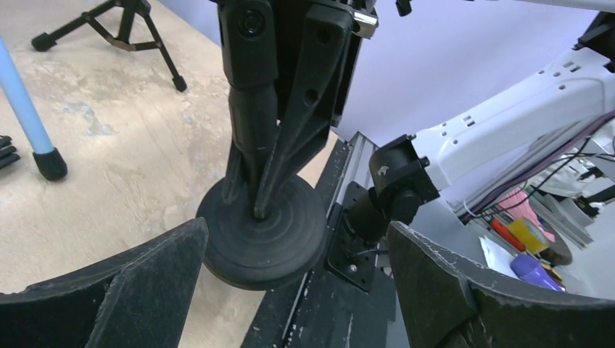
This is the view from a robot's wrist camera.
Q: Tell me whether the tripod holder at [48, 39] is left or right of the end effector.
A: left
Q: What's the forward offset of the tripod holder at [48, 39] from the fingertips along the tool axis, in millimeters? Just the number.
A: 278
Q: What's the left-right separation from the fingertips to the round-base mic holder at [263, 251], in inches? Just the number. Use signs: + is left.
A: +1.1
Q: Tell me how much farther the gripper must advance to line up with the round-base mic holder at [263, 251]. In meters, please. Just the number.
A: 0.033
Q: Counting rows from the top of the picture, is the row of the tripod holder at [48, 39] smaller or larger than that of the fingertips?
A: smaller
